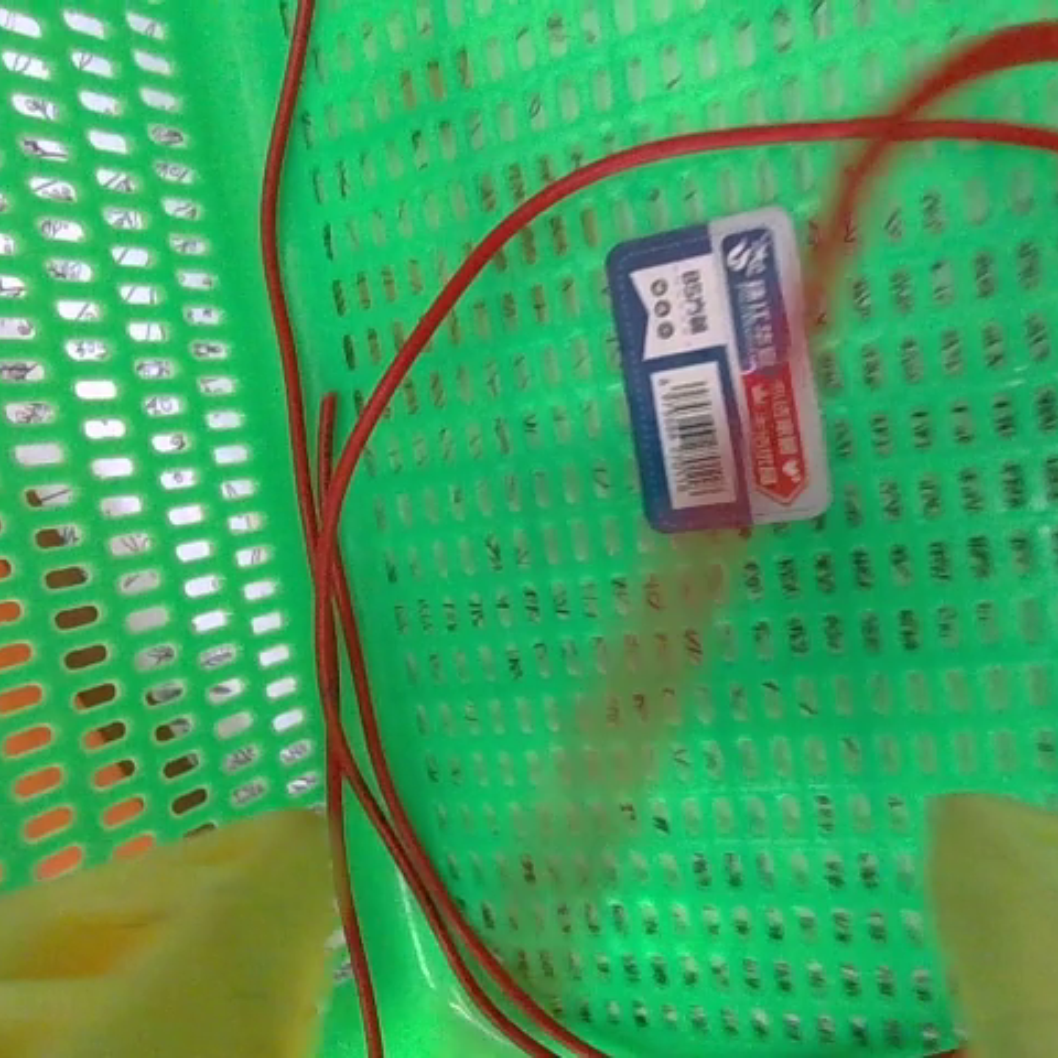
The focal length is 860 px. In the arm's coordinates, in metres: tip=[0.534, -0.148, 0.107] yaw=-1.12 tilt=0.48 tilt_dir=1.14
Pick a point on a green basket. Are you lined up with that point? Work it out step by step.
Green basket: at (673, 748)
Spot straight below the gripper: (751, 674)
Gap right in the image: about -0.016 m
Gap up in the image: about -0.017 m
Image right, in the arm's axes = (cos(yaw), sin(yaw)) = (cos(-1.12), sin(-1.12)) = (0.436, -0.900)
Image up, in the arm's axes = (-sin(yaw), cos(yaw)) = (0.900, 0.436)
Move = gap right * image right + gap up * image up = -0.016 * (0.436, -0.900) + (-0.017) * (0.900, 0.436) = (-0.022, 0.007) m
New position = tip + move = (0.534, -0.148) + (-0.022, 0.007) = (0.512, -0.141) m
Length of the move = sqrt((-0.022)^2 + 0.007^2) = 0.023 m
Lined up (within 0.02 m)? 0.023 >= 0.02, so no
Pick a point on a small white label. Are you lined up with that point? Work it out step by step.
Small white label: at (691, 413)
Spot straight below the gripper: (751, 674)
Gap right in the image: about -0.010 m
Gap up in the image: about 0.050 m
Image right, in the arm's axes = (cos(yaw), sin(yaw)) = (cos(-1.12), sin(-1.12)) = (0.436, -0.900)
Image up, in the arm's axes = (-sin(yaw), cos(yaw)) = (0.900, 0.436)
Move = gap right * image right + gap up * image up = -0.010 * (0.436, -0.900) + 0.050 * (0.900, 0.436) = (0.041, 0.031) m
New position = tip + move = (0.534, -0.148) + (0.041, 0.031) = (0.575, -0.117) m
Length of the move = sqrt(0.041^2 + 0.031^2) = 0.051 m
Lined up (within 0.02 m)? 0.051 >= 0.02, so no
